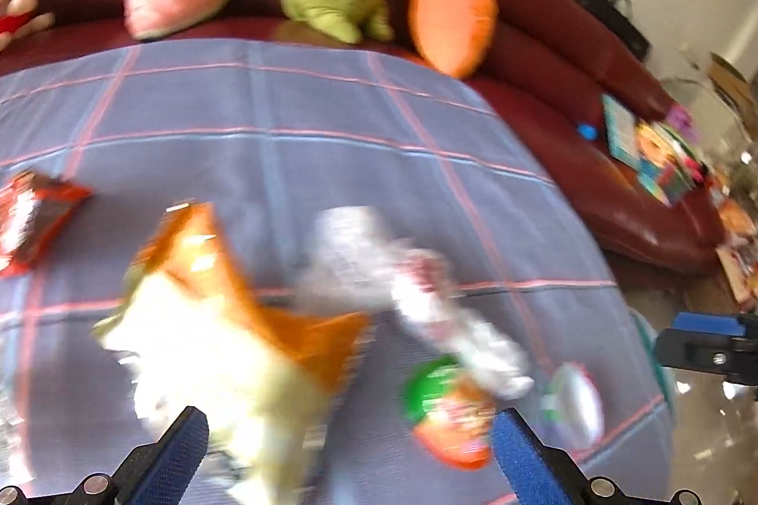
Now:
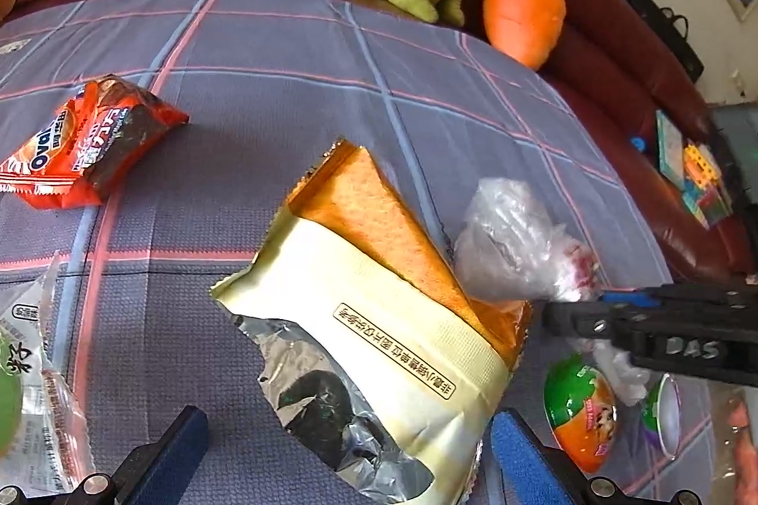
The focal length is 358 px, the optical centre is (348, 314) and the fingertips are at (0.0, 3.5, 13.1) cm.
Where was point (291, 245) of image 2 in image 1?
[140, 295]
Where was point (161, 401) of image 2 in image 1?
[74, 414]
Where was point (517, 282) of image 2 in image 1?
[351, 296]
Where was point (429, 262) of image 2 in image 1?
[238, 296]
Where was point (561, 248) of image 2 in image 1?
[397, 261]
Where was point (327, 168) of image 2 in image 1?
[167, 230]
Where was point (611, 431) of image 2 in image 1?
[484, 427]
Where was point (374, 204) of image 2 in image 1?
[202, 255]
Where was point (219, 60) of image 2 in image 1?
[125, 127]
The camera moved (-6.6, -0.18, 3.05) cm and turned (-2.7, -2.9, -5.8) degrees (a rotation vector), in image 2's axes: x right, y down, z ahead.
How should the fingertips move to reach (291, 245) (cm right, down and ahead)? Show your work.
Same point in image 1: (140, 295)
Lens distortion: too large to triangulate
Estimated depth ≈ 11.9 cm
Right of the camera = (x − centre x) × depth / focal length = (291 − 348) × 11.9 / 358 = -1.9 cm
Down from the camera = (y − centre y) × depth / focal length = (245 − 314) × 11.9 / 358 = -2.3 cm
From the fingertips = (right, down, depth) − fingertips = (-1.9, -2.3, 11.9) − (0.0, 3.5, 13.1) = (-1.9, -5.8, -1.2) cm
Between the fingers? no
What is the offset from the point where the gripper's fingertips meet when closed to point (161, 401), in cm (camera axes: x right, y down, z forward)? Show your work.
Same point in image 1: (74, 414)
Lens distortion: too large to triangulate
Estimated depth ≈ 11.1 cm
Right of the camera ≈ -6.6 cm
Down from the camera ≈ 3.0 cm
From the fingertips = (right, down, depth) − fingertips = (-6.6, 3.0, 11.1) − (0.0, 3.5, 13.1) = (-6.6, -0.5, -2.0) cm
Between the fingers? no
